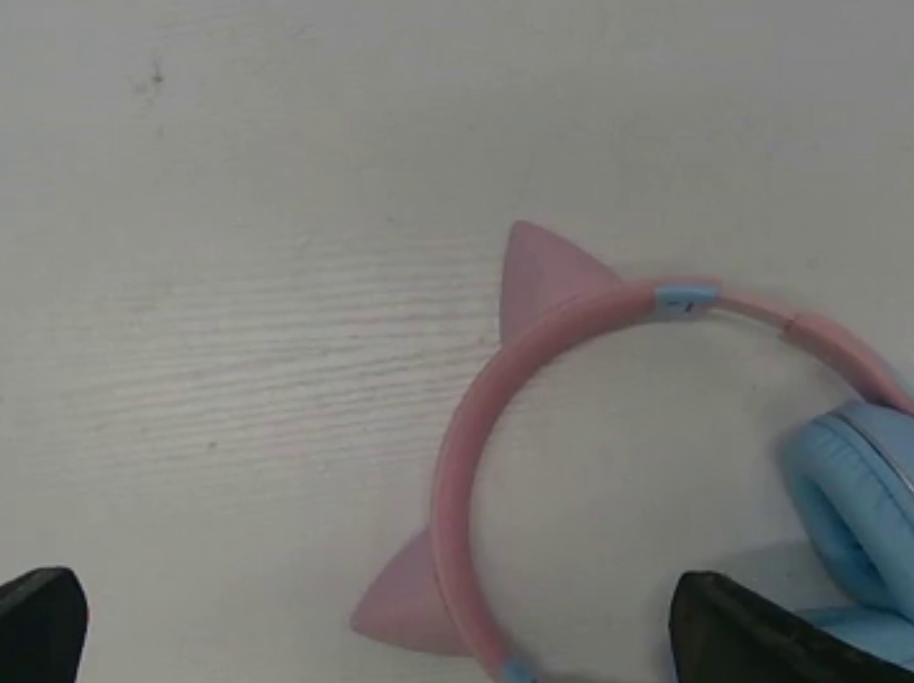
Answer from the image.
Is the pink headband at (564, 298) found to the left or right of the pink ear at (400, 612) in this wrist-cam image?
Right
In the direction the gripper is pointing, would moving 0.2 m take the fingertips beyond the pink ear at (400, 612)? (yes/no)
Yes
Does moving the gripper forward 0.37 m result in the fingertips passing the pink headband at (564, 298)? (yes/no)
Yes
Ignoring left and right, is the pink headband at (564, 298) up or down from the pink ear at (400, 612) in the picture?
Up
